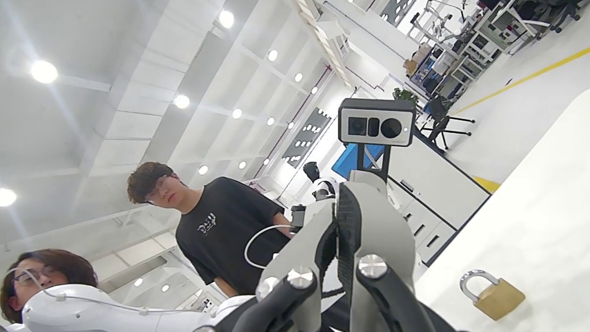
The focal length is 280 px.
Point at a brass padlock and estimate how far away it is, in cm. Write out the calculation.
Position in the image: (499, 298)
Edges: (478, 308), (500, 278)
Apparent span = √((500 - 478)² + (308 - 278)²) = 37 px
Physical span ≈ 4.1 cm
Depth = focal length · physical span / apparent span = 280 · 4.1 / 37 = 31.0 cm
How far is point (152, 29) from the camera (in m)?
2.819
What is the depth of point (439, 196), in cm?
182.9
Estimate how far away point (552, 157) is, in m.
0.413
